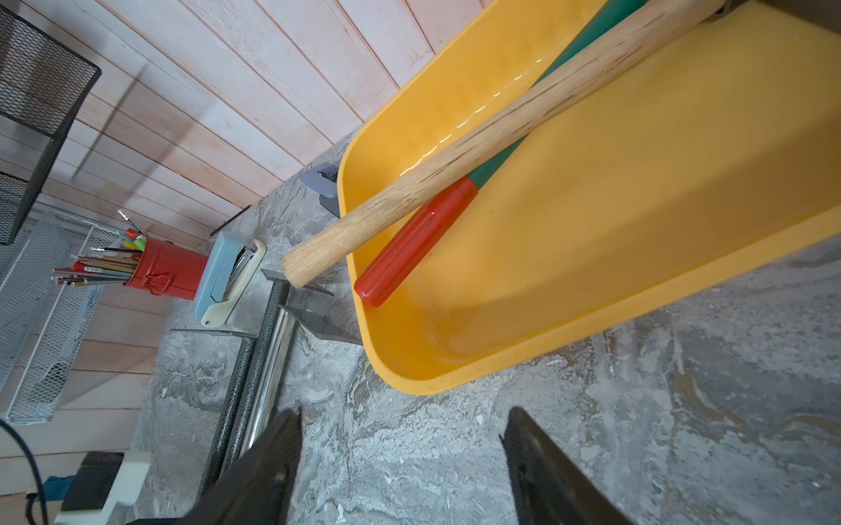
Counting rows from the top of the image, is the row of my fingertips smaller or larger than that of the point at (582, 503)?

smaller

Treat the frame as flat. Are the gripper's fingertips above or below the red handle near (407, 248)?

below

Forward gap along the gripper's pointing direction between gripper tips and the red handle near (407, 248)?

5.1 in

